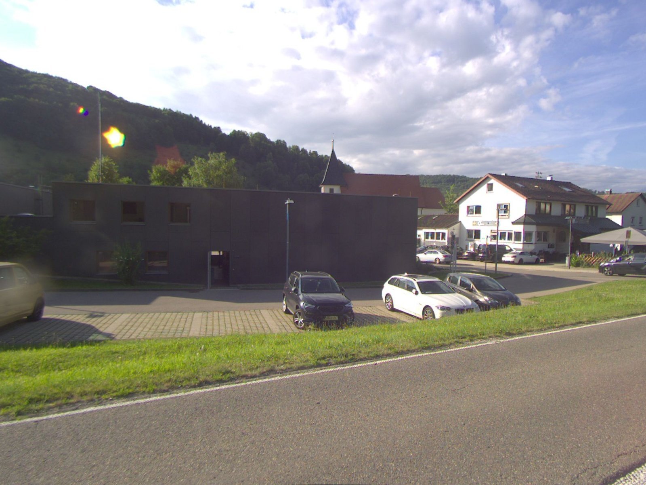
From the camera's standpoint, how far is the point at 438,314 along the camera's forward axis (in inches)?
435

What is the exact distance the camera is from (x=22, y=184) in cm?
2667

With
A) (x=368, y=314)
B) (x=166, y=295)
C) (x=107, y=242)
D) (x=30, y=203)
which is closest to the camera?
(x=368, y=314)

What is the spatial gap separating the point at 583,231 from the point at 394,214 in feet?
110

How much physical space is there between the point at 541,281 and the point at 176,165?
200ft

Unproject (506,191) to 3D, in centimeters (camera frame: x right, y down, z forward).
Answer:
(2188, -581, 4679)

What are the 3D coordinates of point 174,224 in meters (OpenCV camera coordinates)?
(-8.73, -1.04, 23.66)

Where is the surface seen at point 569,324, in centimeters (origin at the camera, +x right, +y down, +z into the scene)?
(481, 153, 761)

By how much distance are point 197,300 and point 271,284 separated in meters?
5.78

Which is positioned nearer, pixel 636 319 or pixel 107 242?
pixel 636 319

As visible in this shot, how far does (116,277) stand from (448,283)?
1806 cm

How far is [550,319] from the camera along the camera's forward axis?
7947mm

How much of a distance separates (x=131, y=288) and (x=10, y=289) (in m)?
8.19

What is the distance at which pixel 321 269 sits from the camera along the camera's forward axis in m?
26.2

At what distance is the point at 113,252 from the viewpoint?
2134cm

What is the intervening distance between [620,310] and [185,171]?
60787 millimetres

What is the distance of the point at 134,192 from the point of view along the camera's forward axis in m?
23.0

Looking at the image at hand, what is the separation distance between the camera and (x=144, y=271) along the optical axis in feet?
76.6

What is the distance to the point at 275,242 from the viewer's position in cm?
2532

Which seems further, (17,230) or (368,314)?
(17,230)

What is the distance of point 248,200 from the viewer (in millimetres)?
24720

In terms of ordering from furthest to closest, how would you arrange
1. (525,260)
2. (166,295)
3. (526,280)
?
(525,260)
(526,280)
(166,295)
